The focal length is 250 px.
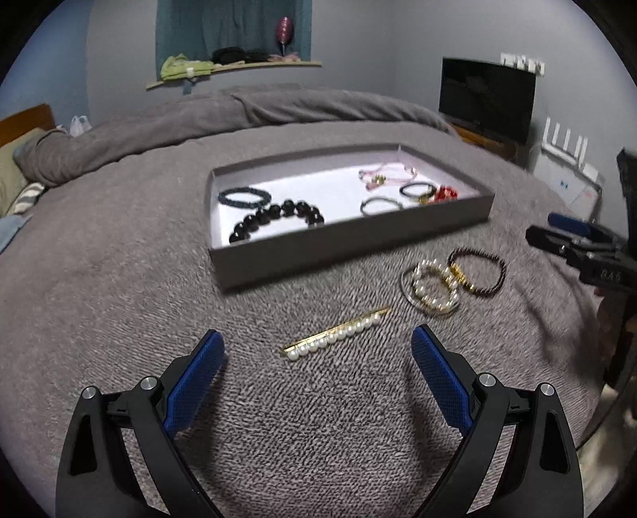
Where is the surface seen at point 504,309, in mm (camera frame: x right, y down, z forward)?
(151, 38, 154)

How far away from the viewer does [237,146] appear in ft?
1.58

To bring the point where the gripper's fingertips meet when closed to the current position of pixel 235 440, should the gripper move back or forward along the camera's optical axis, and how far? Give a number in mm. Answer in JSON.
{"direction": "back", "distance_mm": 40}

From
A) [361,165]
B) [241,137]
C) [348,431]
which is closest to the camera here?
[348,431]

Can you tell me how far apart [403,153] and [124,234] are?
0.42 metres

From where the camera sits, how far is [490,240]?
0.682 ft

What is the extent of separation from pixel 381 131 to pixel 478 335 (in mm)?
619

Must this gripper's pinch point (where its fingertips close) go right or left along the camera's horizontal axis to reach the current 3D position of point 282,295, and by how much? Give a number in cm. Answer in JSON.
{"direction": "left", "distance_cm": 2.3}

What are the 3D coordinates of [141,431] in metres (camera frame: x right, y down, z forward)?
(-0.048, 0.045, 0.041)

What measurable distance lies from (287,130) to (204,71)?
5.926 feet

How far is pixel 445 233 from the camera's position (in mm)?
211

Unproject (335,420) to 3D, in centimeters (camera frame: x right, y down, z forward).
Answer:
(0.8, 7.8, 10.3)

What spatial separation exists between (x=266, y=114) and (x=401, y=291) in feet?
2.33

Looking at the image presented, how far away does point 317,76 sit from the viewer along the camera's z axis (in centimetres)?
185.6

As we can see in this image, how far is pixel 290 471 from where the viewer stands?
84 mm

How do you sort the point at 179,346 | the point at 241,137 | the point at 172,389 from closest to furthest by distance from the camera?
the point at 172,389, the point at 179,346, the point at 241,137

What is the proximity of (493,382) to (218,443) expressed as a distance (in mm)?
121

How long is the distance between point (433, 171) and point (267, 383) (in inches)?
13.10

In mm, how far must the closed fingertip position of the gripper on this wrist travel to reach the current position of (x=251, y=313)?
45

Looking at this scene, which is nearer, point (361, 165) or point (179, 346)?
point (179, 346)

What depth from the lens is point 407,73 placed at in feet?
5.47

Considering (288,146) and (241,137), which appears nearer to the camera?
(288,146)

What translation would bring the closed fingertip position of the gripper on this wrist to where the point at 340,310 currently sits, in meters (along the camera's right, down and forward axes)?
(0.014, -0.005, 0.016)

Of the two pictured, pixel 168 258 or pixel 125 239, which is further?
pixel 125 239

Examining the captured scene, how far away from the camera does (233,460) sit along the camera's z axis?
83mm

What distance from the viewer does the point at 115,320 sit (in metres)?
0.14

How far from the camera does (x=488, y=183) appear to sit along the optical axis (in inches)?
12.68
